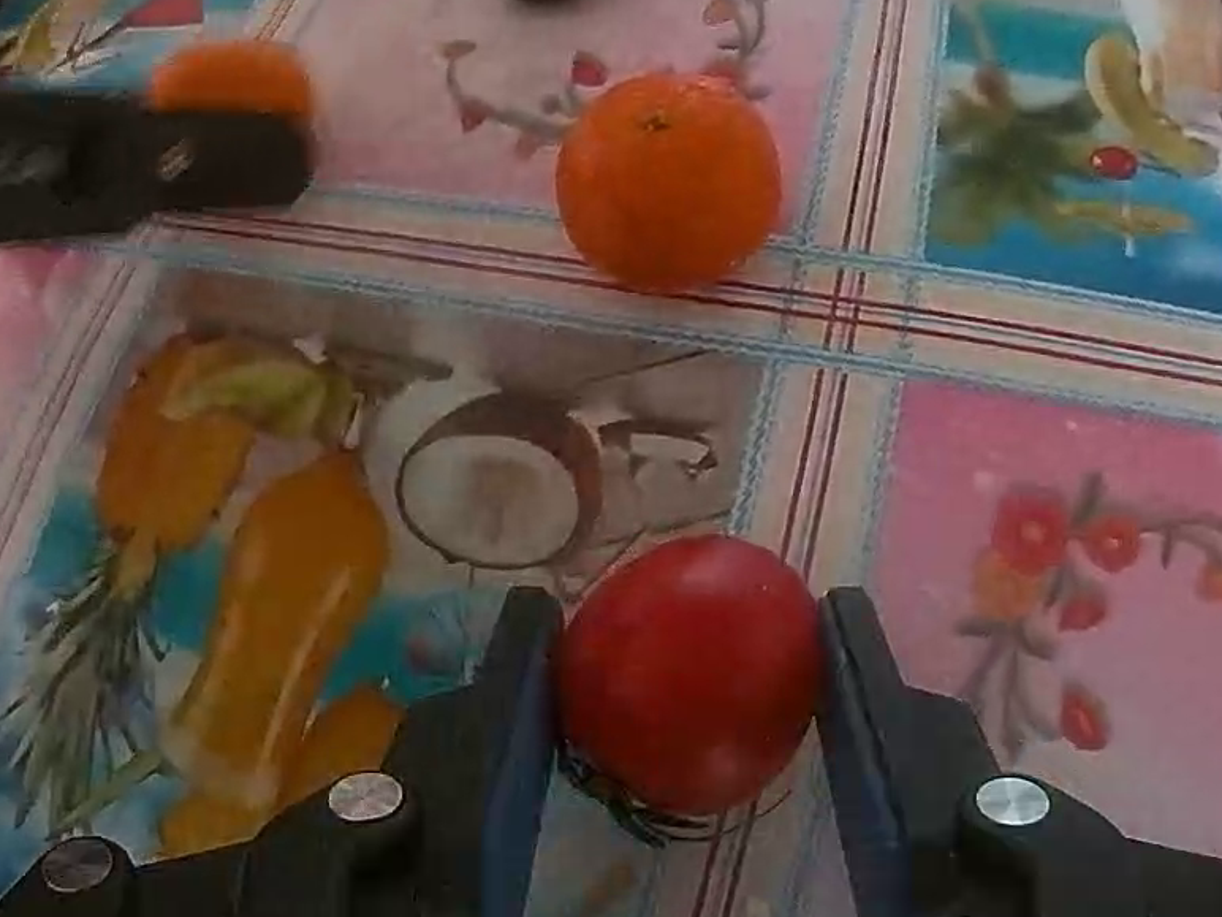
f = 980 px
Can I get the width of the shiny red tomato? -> 1.3in
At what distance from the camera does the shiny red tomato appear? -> 4.1in
